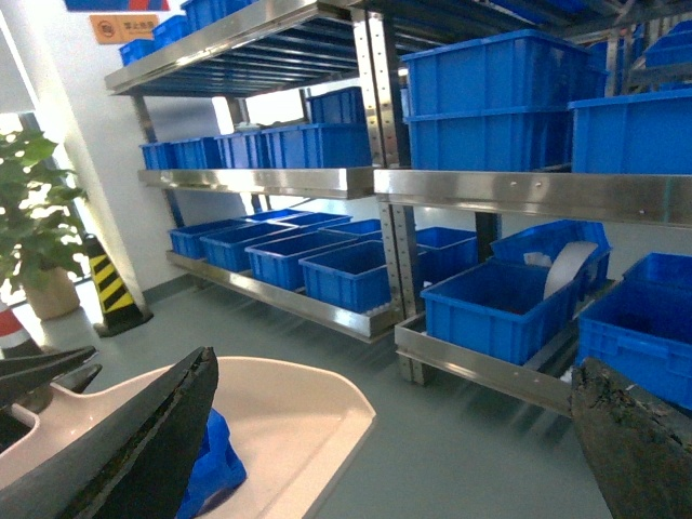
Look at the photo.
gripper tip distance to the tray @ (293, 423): 233 millimeters
